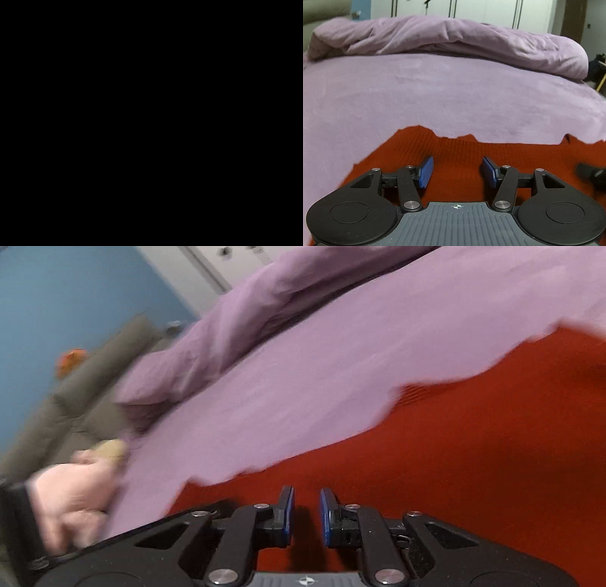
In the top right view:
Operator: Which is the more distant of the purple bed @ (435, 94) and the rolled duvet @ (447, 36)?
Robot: rolled duvet
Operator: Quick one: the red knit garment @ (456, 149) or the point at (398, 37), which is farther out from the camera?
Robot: point at (398, 37)
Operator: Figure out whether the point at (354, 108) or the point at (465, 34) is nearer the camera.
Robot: point at (354, 108)
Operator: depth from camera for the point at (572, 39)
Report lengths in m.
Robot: 2.058
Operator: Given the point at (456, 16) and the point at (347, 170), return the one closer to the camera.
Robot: point at (347, 170)
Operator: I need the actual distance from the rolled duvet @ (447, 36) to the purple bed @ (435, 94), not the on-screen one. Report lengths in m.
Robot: 0.383
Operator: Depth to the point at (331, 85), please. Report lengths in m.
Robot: 0.319
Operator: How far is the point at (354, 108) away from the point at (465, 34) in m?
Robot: 0.492
